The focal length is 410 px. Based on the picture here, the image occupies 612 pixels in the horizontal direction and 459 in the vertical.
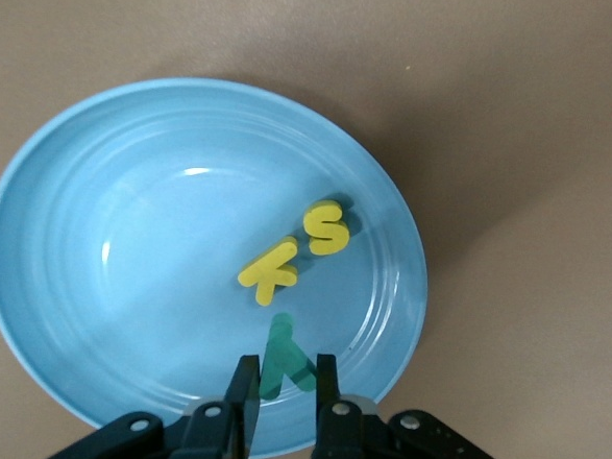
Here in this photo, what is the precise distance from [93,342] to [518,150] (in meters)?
0.230

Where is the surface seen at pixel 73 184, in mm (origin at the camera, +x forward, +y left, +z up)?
(181, 104, 20)

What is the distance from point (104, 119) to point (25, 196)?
5.1 cm

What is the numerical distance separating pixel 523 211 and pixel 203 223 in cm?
15.5

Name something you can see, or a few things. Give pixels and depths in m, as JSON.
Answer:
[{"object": "blue plate", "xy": [132, 232], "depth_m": 0.193}]

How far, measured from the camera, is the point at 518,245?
202mm

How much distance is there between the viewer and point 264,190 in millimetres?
185

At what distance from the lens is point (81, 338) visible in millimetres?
206

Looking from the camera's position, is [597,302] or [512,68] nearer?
[512,68]

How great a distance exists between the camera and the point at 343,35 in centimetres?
16.7

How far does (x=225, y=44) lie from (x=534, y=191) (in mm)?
157

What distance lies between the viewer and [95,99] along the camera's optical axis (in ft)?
0.491

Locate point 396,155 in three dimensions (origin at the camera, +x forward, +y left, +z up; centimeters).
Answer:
(18.5, -4.2, 3.4)

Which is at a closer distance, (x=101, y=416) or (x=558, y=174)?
(x=558, y=174)

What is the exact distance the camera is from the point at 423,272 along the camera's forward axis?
17.8 centimetres

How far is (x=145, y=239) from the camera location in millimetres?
194

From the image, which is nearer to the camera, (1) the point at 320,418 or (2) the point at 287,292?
(1) the point at 320,418

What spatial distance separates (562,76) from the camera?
0.173 metres
